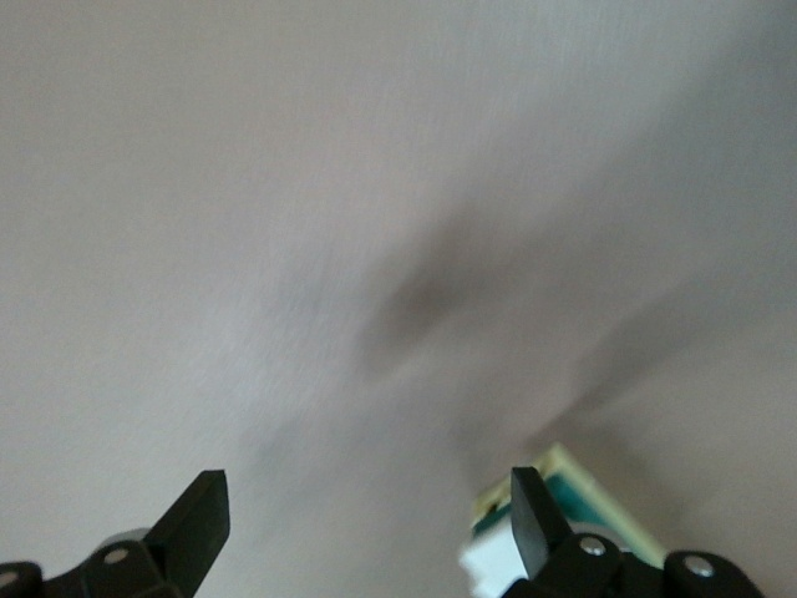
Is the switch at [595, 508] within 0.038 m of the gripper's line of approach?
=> No
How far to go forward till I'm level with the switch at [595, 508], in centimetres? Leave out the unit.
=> 1.0
